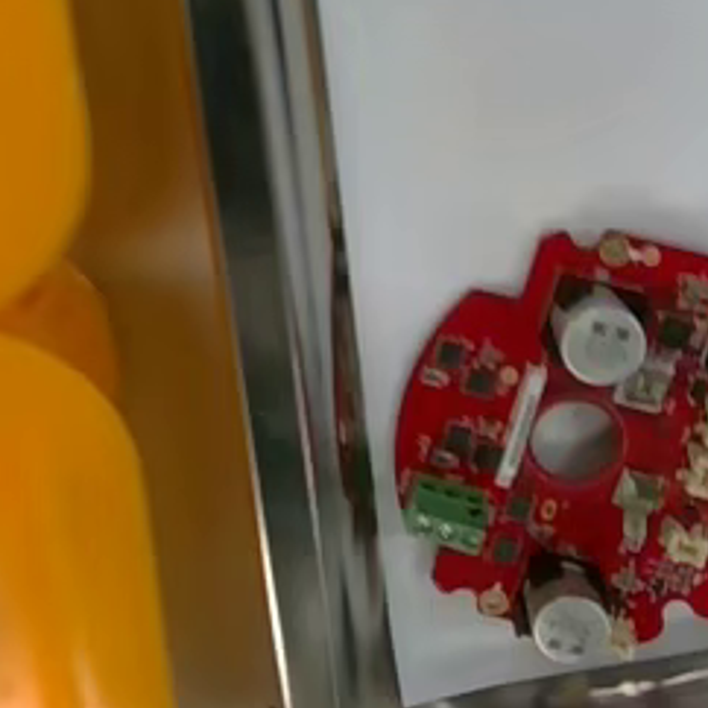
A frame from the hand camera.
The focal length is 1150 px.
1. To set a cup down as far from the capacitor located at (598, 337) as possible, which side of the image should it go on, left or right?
left
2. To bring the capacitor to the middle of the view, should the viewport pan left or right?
right
